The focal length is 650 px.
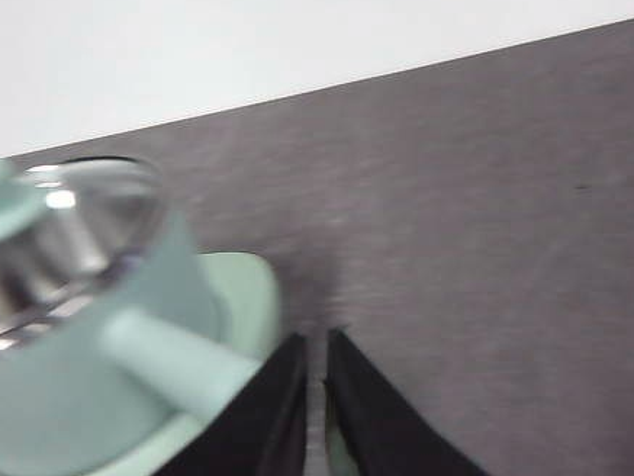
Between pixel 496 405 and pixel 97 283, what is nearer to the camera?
pixel 97 283

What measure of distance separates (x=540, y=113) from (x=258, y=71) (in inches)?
13.28

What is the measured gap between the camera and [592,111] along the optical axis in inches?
21.77

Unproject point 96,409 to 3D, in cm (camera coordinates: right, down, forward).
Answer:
(-10.0, 7.8, 30.3)

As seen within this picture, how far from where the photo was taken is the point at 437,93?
26.18 inches

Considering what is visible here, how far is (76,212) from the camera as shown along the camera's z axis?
33.8cm

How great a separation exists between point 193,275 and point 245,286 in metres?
0.06

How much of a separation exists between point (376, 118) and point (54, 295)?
43.8cm

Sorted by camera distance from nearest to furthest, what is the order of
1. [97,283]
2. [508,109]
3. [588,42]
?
[97,283] < [508,109] < [588,42]

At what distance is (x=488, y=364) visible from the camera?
37.4cm

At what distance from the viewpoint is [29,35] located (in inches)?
30.76

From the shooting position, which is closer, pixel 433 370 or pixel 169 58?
pixel 433 370

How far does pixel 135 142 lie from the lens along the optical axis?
0.78 m

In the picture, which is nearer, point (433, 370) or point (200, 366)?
point (200, 366)

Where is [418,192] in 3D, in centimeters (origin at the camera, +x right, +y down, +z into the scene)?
(8.2, -3.7, 52.9)

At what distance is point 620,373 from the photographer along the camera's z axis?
34.6 cm

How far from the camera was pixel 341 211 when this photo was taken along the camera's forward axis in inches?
21.24

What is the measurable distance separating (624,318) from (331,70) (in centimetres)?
47.1

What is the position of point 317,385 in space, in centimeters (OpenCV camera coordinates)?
(0.0, 8.8, 39.7)

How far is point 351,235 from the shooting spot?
507 millimetres

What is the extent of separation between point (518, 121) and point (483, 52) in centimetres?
16.9

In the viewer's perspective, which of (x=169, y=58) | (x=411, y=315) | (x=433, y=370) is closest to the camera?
(x=433, y=370)

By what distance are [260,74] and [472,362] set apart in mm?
492
